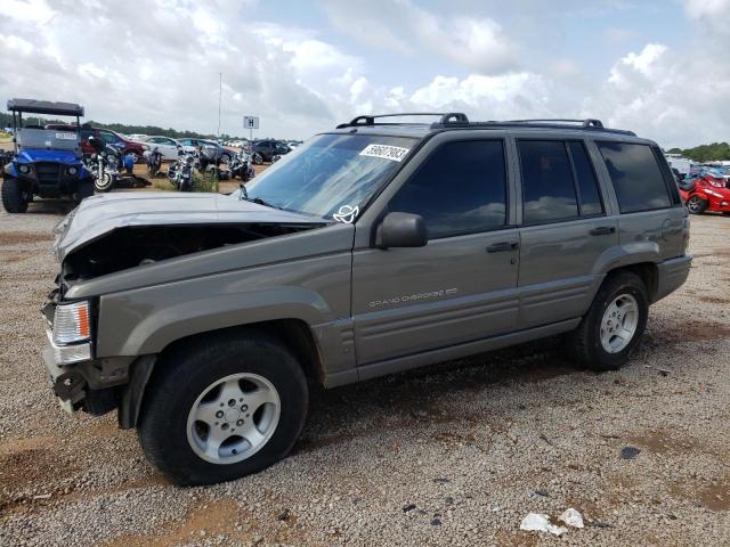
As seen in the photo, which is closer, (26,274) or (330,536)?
(330,536)

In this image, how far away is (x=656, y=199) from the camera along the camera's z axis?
192 inches

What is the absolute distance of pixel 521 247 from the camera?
3.90m

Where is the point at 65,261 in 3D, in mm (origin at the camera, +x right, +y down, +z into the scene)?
(-1522, -61, 3039)

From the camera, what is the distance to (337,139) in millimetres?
4152

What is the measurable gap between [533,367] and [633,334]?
883mm

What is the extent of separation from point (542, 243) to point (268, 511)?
2.41 m

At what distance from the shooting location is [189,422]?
9.53ft

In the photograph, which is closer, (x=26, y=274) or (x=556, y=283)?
(x=556, y=283)

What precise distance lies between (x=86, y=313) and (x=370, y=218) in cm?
149

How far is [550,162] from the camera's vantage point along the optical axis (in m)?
4.18

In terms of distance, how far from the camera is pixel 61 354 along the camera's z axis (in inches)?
105

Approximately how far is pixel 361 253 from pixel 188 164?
1515 centimetres

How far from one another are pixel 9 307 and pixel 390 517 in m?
4.73

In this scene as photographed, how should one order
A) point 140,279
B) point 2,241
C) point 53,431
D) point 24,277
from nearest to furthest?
1. point 140,279
2. point 53,431
3. point 24,277
4. point 2,241

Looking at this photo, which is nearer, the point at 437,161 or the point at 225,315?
the point at 225,315

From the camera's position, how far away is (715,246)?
1219cm

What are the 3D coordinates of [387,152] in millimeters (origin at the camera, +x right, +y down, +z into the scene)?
(135, -735, 3617)

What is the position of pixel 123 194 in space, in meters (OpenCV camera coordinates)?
(-1.67, -0.55, 4.14)

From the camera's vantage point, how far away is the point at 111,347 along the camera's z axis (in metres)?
2.67

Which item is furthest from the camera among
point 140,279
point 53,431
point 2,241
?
point 2,241

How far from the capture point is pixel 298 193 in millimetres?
3812

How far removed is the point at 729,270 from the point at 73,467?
9.81 m
